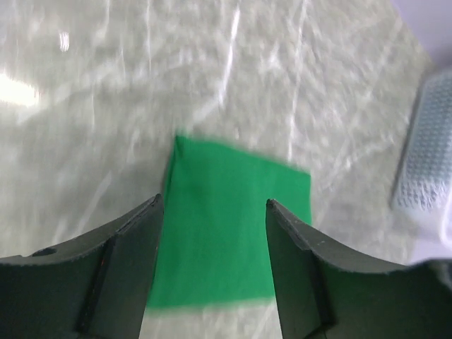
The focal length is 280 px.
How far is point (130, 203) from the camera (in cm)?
25.3
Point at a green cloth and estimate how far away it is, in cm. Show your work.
Pixel: (214, 260)
Edge pixels: (222, 303), (245, 152)
Size in the image = √((245 - 222)² + (303 - 152)²) = 153 px
Physical size ≈ 17.6 cm
Depth = focal length · physical size / size in the image = 280 · 17.6 / 153 = 32.2 cm
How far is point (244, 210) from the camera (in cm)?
32.0
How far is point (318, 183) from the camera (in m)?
0.407
